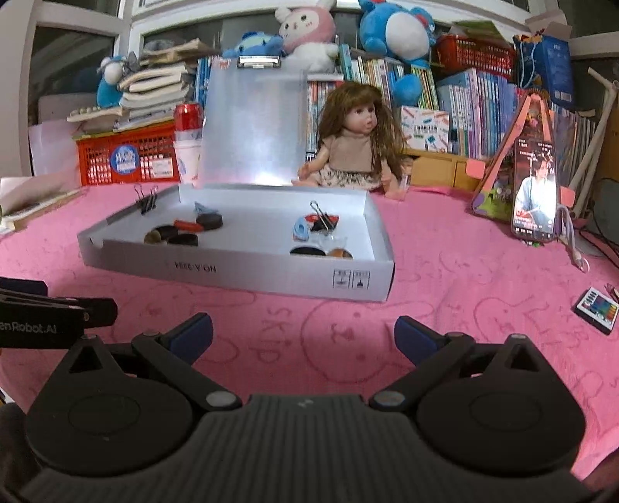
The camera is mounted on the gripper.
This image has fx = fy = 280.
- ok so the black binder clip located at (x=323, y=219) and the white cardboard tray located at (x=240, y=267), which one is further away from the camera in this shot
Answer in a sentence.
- From the camera's viewpoint, the farther of the black binder clip located at (x=323, y=219) and the white cardboard tray located at (x=240, y=267) is the black binder clip.
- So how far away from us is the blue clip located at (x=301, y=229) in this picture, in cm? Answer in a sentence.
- From the lens, the blue clip located at (x=301, y=229) is about 32.0 cm away.
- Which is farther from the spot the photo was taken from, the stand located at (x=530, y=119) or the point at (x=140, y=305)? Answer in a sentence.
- Of the stand located at (x=530, y=119) and the point at (x=140, y=305), the one sitting further away is the stand located at (x=530, y=119).
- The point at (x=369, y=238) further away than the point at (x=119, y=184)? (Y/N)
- N
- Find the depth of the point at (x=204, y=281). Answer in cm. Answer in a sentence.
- The point at (x=204, y=281) has a depth from the camera of 22.0 cm.
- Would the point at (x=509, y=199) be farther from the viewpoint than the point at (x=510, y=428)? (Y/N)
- Y
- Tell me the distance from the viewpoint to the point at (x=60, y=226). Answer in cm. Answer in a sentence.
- The distance from the camera to the point at (x=60, y=226) is 34.5 cm.
